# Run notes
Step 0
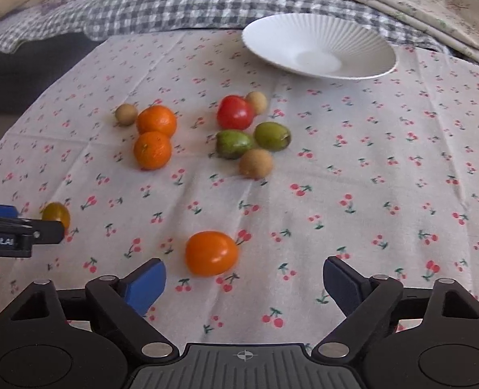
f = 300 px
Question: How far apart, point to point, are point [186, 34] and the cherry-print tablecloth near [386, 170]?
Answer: 16.8 inches

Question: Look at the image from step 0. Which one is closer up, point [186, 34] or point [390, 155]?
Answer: point [390, 155]

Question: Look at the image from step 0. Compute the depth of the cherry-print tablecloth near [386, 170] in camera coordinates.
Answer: 10.3 inches

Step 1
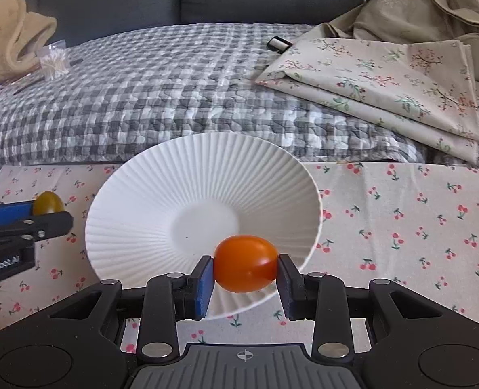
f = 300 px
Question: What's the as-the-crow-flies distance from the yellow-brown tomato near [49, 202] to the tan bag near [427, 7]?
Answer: 26.6 inches

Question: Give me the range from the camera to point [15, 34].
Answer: 26.9 inches

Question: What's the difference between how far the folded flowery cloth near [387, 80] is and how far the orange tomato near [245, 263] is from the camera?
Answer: 9.5 inches

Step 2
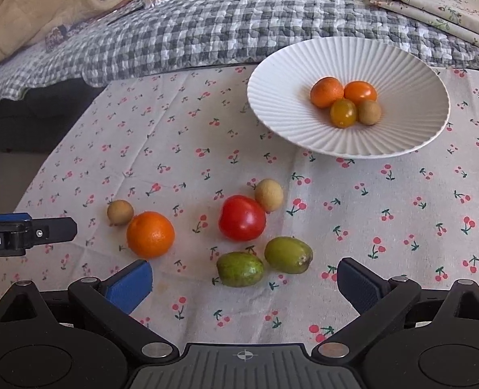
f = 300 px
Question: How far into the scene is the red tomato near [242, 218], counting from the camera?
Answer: 9.3 inches

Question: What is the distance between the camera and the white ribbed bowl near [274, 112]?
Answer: 11.3 inches

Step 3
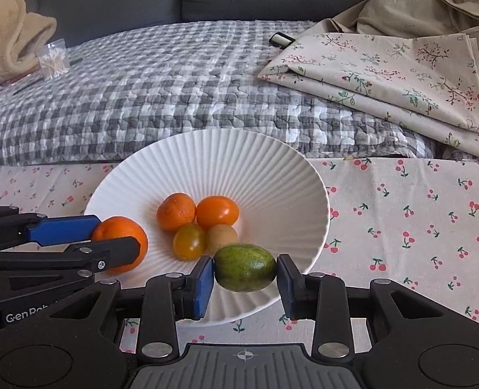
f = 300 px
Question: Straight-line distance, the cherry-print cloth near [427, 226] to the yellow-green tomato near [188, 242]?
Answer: 8.6 inches

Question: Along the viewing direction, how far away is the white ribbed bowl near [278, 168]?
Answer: 11.3 inches

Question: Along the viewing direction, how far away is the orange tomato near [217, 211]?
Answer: 10.1 inches

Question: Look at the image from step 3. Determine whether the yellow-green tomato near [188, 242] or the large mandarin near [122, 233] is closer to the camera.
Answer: the large mandarin

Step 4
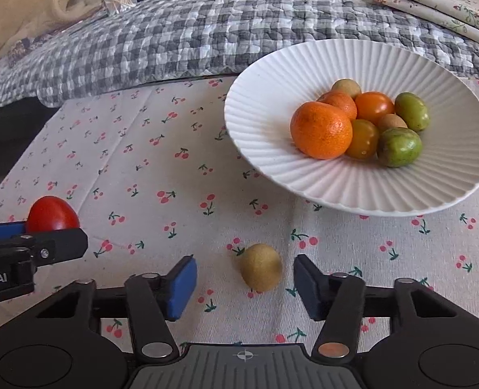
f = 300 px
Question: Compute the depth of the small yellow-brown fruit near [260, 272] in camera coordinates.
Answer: 6.5 inches

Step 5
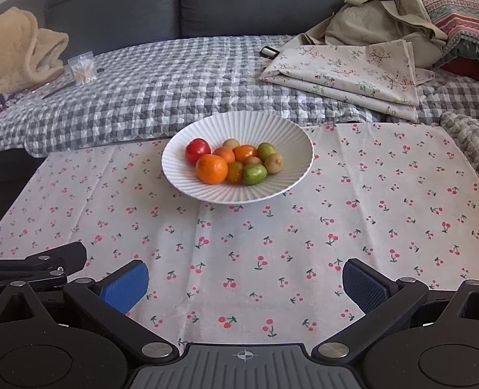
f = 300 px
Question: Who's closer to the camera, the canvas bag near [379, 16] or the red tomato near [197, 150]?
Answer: the red tomato

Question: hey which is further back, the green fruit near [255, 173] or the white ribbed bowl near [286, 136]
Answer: the white ribbed bowl

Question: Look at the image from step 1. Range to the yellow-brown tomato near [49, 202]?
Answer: 8.1 inches

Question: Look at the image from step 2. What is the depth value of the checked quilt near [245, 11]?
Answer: 16.3 inches

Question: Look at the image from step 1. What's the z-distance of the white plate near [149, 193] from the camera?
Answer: 12.1 inches

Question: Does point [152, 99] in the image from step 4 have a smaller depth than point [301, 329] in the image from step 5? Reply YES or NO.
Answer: NO

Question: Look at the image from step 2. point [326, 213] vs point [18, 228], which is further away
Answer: point [326, 213]

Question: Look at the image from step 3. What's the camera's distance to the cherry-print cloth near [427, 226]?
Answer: 9.6 inches

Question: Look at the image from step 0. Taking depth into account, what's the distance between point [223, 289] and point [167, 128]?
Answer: 6.8 inches

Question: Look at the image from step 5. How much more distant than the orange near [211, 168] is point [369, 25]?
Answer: 9.5 inches

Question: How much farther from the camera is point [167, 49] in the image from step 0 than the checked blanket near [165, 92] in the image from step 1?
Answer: 2.6 inches

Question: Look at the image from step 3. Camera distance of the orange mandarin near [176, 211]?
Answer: 10.0 inches

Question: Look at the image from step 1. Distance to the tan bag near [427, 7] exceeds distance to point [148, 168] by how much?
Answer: 4.1 inches

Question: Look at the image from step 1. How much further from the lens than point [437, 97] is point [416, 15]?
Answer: 3.9 inches

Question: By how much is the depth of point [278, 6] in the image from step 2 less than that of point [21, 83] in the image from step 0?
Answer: 13.9 inches

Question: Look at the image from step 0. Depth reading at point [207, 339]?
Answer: 7.2 inches

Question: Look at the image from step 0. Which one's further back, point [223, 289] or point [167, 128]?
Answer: point [167, 128]

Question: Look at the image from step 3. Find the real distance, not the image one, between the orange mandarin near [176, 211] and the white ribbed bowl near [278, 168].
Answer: 4.1 inches

